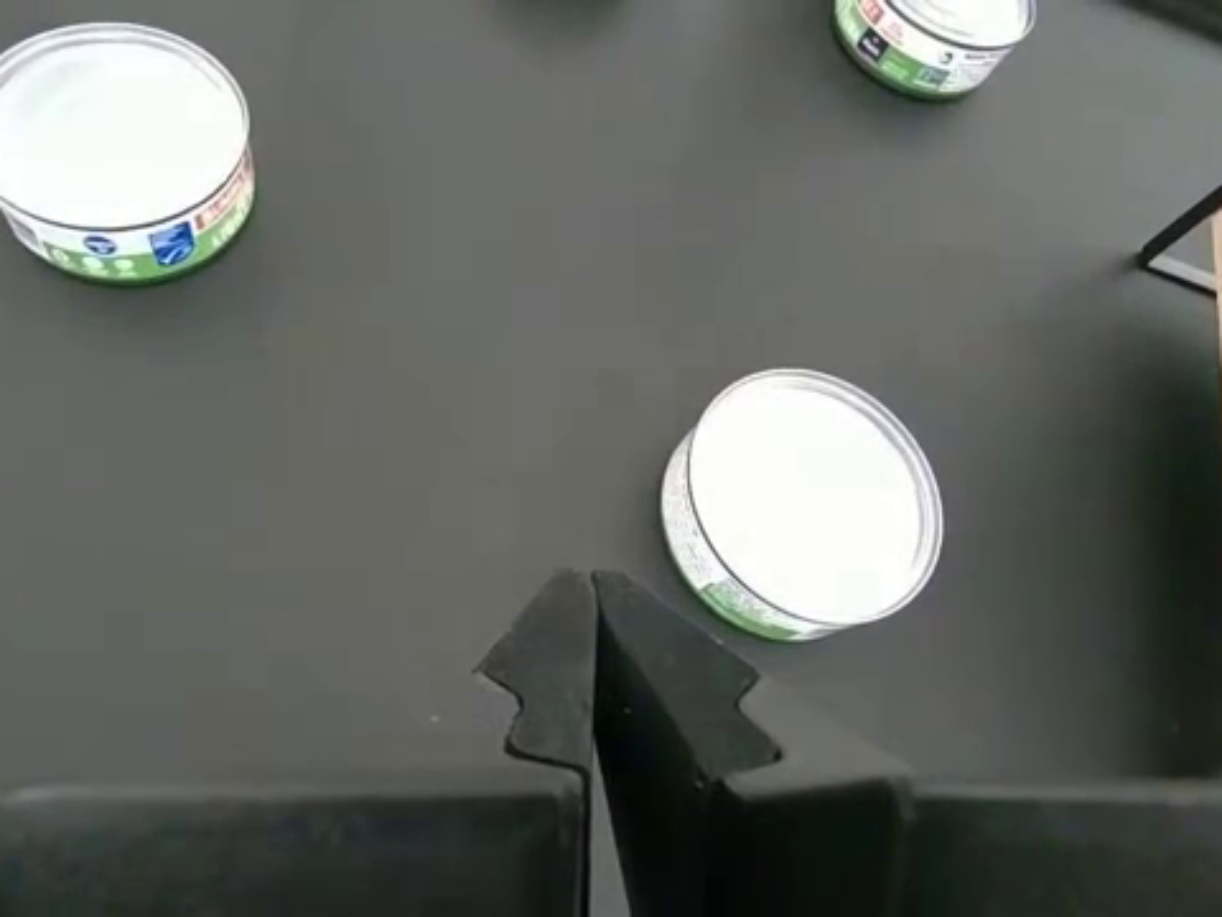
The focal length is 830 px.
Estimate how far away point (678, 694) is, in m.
0.071
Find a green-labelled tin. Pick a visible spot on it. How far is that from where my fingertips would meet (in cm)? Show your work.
Where the fingertips would meet: at (602, 603), depth ≈ 10.9 cm
Green-labelled tin: at (927, 47), depth ≈ 37.0 cm
Forward = object depth - fingertip depth = 37.0 - 10.9 = 26.1 cm
Right of the fingertips ≈ 17.3 cm
Down from the fingertips ≈ -20.7 cm
Distance = √(forward² + right² + down²) = √(26.1² + 17.3² + (-20.7)²) = 37.5 cm
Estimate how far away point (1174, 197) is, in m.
0.398
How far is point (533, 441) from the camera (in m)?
0.283
